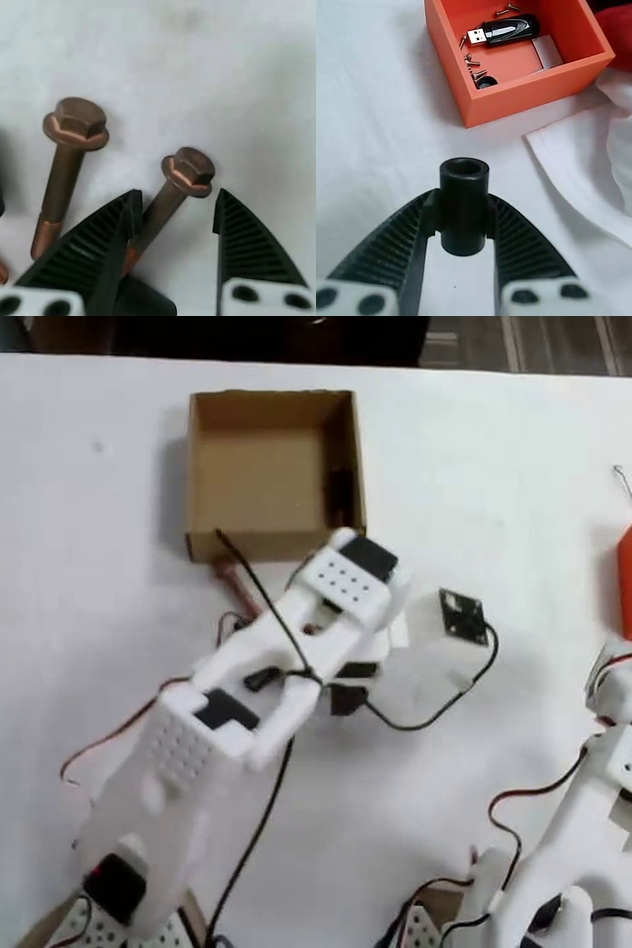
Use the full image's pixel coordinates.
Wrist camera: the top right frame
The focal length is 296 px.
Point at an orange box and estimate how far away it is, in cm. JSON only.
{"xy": [539, 92], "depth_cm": 21.2}
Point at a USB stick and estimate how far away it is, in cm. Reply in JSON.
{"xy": [503, 29], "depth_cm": 24.1}
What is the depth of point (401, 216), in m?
0.115
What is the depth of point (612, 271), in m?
0.210
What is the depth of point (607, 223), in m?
0.202
